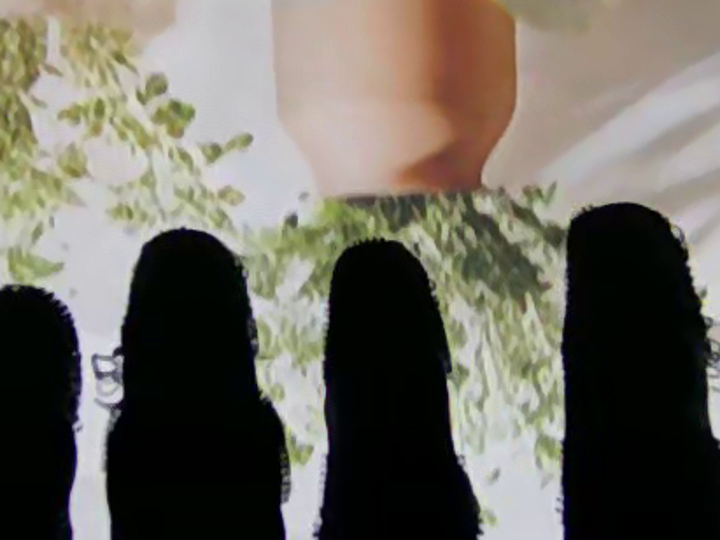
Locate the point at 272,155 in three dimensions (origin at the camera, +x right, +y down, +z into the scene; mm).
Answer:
(-29, -38, 313)

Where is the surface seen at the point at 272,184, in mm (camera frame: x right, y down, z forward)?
(-29, -29, 315)

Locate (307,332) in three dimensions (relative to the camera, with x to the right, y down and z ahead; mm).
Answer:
(-18, 20, 325)

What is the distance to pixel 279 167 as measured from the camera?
31.4cm

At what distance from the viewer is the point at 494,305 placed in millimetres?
354

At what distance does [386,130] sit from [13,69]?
12.1 cm

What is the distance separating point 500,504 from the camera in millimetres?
369

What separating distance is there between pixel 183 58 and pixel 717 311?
231 millimetres

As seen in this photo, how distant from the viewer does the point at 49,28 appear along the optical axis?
0.941 ft

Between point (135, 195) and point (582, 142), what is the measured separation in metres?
0.166

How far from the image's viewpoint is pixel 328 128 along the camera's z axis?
31.3cm

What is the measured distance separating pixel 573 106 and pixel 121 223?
0.559 ft

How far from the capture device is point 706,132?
37.3 cm

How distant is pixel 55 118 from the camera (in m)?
0.291

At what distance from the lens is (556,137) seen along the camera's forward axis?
1.161ft

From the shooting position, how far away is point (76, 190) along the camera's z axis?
0.296 metres
